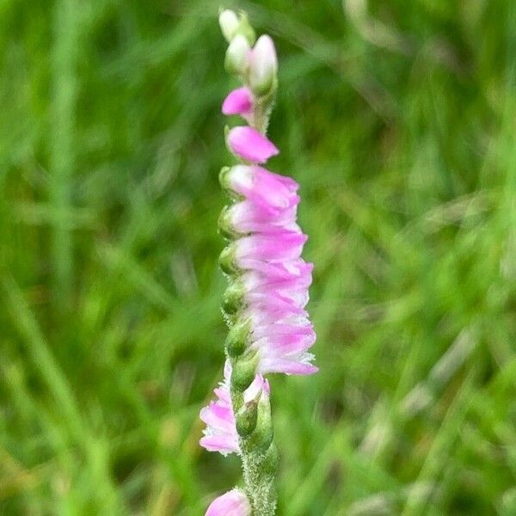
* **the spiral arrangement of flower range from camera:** 13.6 centimeters.
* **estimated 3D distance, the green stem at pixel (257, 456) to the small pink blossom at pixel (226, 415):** 0.7 centimeters.
